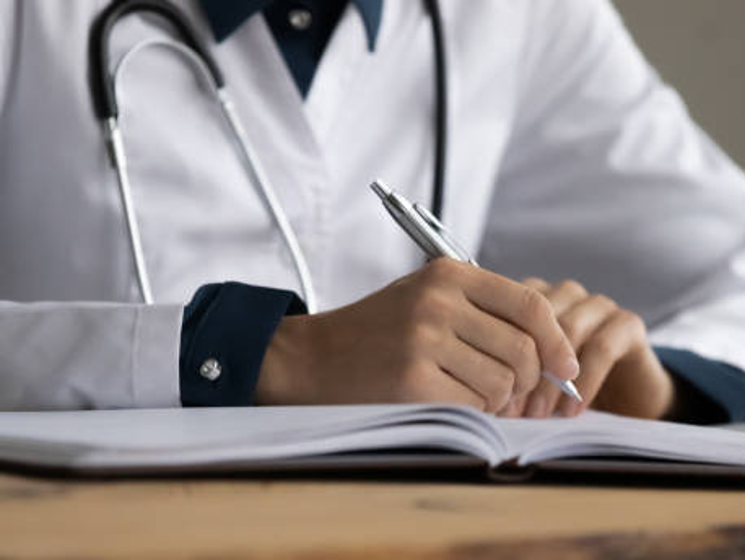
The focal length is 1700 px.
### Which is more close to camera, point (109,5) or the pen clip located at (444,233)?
the pen clip located at (444,233)

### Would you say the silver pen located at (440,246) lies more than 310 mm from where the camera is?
yes

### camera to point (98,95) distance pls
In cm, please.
81.7 cm

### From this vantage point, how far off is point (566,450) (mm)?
529 mm

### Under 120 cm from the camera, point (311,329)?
yes

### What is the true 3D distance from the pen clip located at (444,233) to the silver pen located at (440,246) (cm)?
4.1 cm

